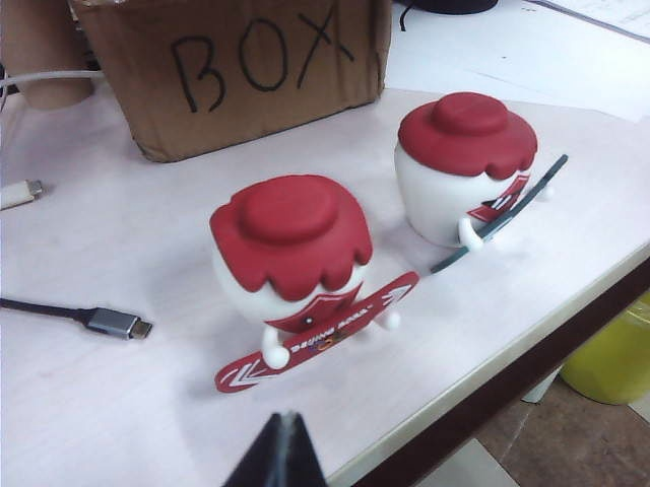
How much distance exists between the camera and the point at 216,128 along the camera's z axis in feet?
1.031

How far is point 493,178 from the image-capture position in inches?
8.12

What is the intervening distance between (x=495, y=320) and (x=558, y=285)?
0.137 ft

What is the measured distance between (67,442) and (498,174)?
0.700 feet

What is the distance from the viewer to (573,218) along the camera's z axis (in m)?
0.269

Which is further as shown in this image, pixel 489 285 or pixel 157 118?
pixel 157 118

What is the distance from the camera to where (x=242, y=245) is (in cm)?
17.0

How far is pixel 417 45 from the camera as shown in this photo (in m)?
0.444

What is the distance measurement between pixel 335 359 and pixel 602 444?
75.3cm

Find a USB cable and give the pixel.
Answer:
(113, 323)

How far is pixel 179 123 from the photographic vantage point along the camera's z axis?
0.987 feet

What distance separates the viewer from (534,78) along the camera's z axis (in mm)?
389

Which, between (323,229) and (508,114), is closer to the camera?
(323,229)

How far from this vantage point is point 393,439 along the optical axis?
0.190m

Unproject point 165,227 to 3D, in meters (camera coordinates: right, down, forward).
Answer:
(-0.101, -0.010, 0.276)

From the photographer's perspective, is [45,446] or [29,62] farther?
[29,62]

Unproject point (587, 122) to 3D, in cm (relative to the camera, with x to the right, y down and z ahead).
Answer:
(18.6, -9.0, 33.9)

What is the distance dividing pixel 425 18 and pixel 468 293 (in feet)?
1.211
